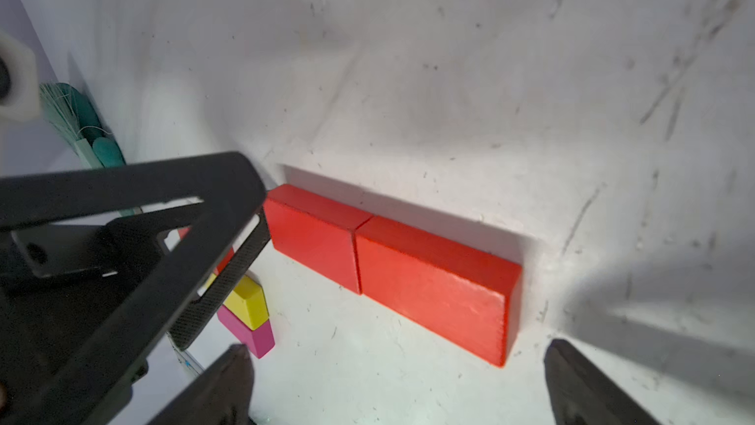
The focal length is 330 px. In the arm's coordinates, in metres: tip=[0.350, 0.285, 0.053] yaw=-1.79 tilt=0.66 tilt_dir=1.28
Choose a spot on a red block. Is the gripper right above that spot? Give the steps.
Red block: pixel (452, 287)
Spot straight below the gripper: (438, 310)
Offset right in the picture ≈ 0.004 m
Offset up in the picture ≈ 0.012 m
Picture right, in the arm's axes = (cos(yaw), sin(yaw)) = (cos(-1.79), sin(-1.79)) = (-0.217, -0.976)
Picture up, in the arm's axes = (-sin(yaw), cos(yaw)) = (0.976, -0.217)
Move = offset right × picture right + offset up × picture up = 0.004 × (-0.217, -0.976) + 0.012 × (0.976, -0.217) = (0.011, -0.007) m
Target = tip + move = (0.350, 0.285) + (0.011, -0.007) = (0.361, 0.278) m
Length of the move = √(0.011² + (-0.007)²) = 0.013 m
Lined up (within 0.02 m)? 0.013 < 0.02, so yes
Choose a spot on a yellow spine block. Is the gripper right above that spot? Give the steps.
Yellow spine block: pixel (245, 302)
Spot straight below the gripper: (438, 310)
Offset right in the picture ≈ -0.151 m
Offset up in the picture ≈ -0.088 m (measured parallel to the ground, though from here the point appears above the landing spot)
Picture right, in the arm's axes = (cos(yaw), sin(yaw)) = (cos(-1.79), sin(-1.79)) = (-0.217, -0.976)
Picture up, in the arm's axes = (-sin(yaw), cos(yaw)) = (0.976, -0.217)
Move = offset right × picture right + offset up × picture up = -0.151 × (-0.217, -0.976) + (-0.088) × (0.976, -0.217) = (-0.053, 0.166) m
Target = tip + move = (0.350, 0.285) + (-0.053, 0.166) = (0.297, 0.451) m
Length of the move = √((-0.053)² + 0.166²) = 0.174 m
Lined up (within 0.02 m)? 0.174 ≥ 0.02, so no
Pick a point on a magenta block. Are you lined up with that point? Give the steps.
Magenta block: pixel (258, 339)
Spot straight below the gripper: (438, 310)
Offset right in the picture ≈ -0.151 m
Offset up in the picture ≈ -0.125 m
Picture right, in the arm's axes = (cos(yaw), sin(yaw)) = (cos(-1.79), sin(-1.79)) = (-0.217, -0.976)
Picture up, in the arm's axes = (-sin(yaw), cos(yaw)) = (0.976, -0.217)
Move = offset right × picture right + offset up × picture up = -0.151 × (-0.217, -0.976) + (-0.125) × (0.976, -0.217) = (-0.089, 0.175) m
Target = tip + move = (0.350, 0.285) + (-0.089, 0.175) = (0.261, 0.460) m
Length of the move = √((-0.089)² + 0.175²) = 0.196 m
Lined up (within 0.02 m)? 0.196 ≥ 0.02, so no
